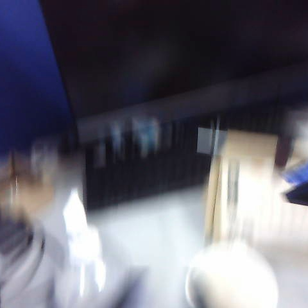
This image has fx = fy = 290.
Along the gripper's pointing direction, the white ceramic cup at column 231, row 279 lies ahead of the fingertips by 21.0 cm.
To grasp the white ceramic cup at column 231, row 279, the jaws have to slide right.
